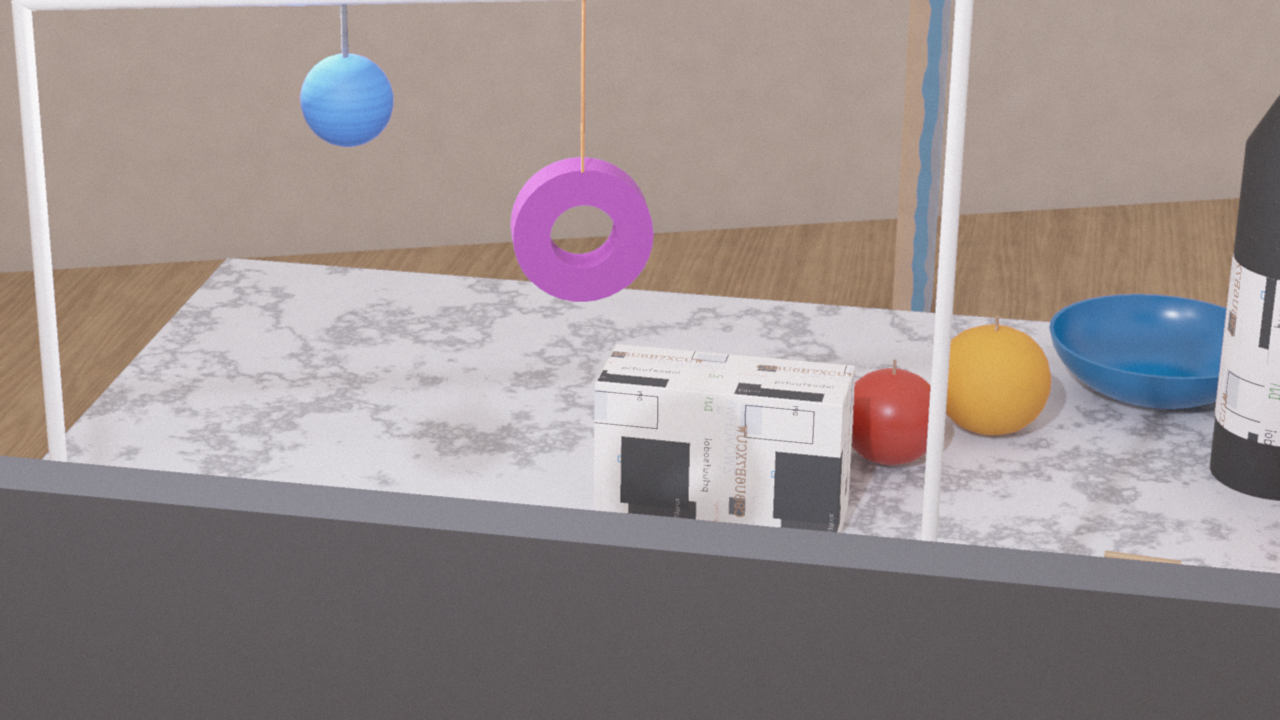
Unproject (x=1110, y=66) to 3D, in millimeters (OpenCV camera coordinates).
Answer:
(887, -553, 4832)

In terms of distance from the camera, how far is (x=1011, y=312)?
442.8 cm

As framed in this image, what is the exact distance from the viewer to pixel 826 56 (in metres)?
4.703

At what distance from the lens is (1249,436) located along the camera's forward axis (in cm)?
170.0

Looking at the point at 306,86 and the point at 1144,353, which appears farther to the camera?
the point at 1144,353

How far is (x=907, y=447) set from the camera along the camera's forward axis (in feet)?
5.645

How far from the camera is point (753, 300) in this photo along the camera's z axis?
202.6 centimetres

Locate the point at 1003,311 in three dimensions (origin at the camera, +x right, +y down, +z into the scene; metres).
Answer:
(0.629, -0.084, 4.432)

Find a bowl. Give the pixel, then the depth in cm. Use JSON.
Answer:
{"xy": [1143, 348], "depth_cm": 192.3}

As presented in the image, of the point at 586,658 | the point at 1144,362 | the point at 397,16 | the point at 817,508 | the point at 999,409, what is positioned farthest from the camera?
the point at 397,16

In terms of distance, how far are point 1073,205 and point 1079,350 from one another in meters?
3.084

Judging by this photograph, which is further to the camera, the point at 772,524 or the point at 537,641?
the point at 772,524

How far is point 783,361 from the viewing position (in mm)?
1654

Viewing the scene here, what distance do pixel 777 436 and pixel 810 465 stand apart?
2.8cm

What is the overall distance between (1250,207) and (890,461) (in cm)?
29.0

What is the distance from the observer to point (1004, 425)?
5.804ft

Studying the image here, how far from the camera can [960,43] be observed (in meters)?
1.208

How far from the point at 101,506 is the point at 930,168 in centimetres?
363.8
